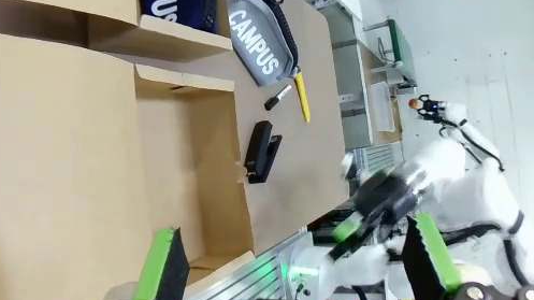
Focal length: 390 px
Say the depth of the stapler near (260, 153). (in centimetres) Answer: 68.6 centimetres from the camera.
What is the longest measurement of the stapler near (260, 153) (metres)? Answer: Roughly 0.120 metres at its longest.
